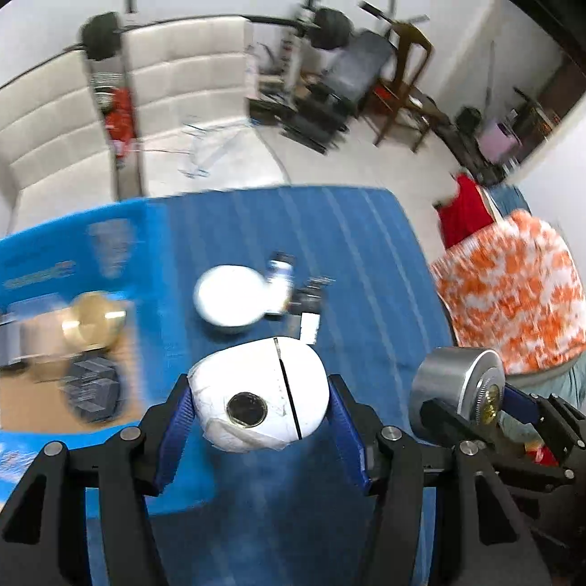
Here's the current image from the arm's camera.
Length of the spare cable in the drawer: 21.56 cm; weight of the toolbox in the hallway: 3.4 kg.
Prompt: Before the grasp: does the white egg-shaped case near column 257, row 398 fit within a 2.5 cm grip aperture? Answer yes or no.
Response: No.

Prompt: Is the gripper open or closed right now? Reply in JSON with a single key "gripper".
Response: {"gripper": "open"}

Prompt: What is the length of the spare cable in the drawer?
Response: 21.56 cm

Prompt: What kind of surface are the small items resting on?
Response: They are on a table covered with a blue striped cloth.

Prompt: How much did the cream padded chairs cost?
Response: Can't tell from the photo.

